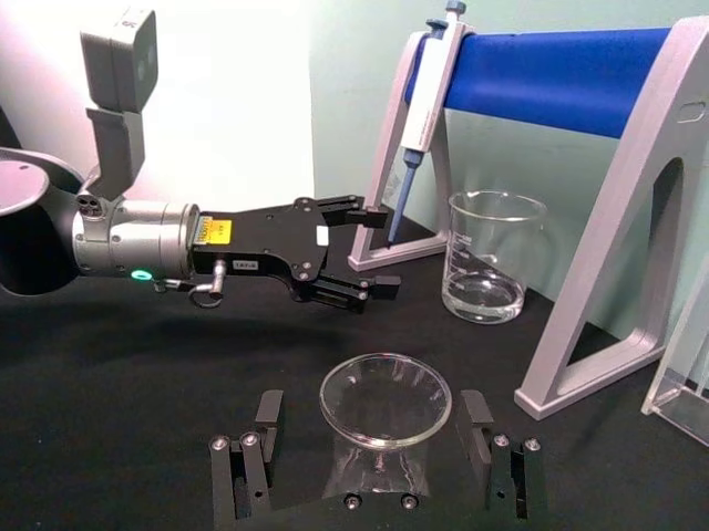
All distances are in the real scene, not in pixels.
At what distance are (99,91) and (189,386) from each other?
23.8 centimetres

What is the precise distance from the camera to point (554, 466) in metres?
0.294

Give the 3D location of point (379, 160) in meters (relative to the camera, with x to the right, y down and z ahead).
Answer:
(0.032, -0.123, 0.511)

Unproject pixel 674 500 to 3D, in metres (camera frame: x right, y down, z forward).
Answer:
(0.203, 0.148, 0.272)

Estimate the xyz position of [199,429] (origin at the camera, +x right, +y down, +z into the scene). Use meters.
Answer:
(-0.111, 0.121, 0.319)

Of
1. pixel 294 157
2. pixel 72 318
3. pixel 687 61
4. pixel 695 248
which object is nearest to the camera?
pixel 687 61

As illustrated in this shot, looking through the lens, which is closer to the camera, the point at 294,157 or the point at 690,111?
the point at 690,111

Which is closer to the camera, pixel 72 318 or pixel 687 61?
pixel 687 61

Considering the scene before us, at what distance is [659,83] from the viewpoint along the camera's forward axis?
25.9cm

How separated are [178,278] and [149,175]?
0.726 meters

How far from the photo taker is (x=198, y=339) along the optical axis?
42.0 cm

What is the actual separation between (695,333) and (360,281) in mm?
246

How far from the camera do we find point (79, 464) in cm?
29.2

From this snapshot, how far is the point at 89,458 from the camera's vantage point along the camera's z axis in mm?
297

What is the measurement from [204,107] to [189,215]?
0.713 metres

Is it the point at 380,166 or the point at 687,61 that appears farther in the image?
the point at 380,166

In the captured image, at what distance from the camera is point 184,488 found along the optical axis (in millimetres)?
275

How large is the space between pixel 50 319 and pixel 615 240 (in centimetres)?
52.2

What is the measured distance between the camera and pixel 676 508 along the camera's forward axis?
10.54 inches

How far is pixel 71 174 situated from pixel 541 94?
14.42 inches

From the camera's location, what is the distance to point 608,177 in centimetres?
28.5

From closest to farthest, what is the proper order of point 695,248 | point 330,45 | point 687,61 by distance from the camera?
point 687,61 < point 695,248 < point 330,45

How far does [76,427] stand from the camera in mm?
321
